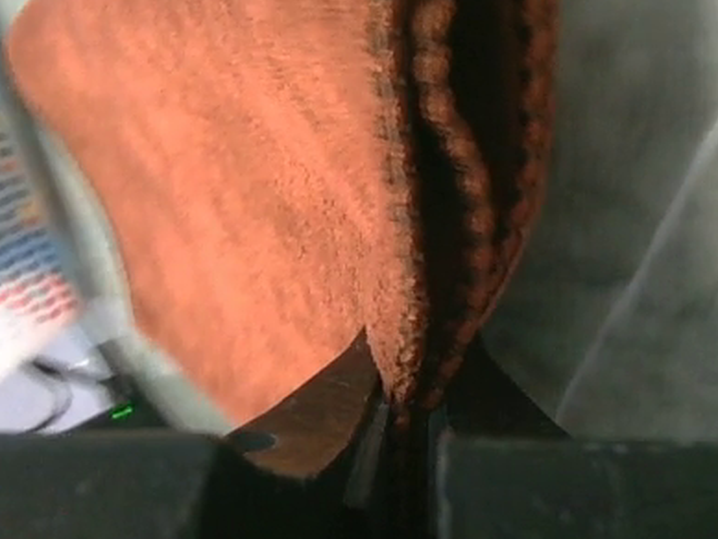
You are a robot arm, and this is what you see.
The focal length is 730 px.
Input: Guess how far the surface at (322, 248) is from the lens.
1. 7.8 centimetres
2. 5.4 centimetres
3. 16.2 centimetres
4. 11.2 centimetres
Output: 3
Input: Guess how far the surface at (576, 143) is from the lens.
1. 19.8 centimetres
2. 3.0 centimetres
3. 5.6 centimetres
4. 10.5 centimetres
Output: 4
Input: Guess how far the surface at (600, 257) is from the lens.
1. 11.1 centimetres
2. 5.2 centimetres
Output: 1
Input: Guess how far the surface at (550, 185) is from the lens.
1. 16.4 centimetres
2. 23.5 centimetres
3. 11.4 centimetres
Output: 3
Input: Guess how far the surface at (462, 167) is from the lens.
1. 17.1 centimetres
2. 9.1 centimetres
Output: 2
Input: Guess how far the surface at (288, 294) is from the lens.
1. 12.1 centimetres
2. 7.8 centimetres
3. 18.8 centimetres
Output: 3
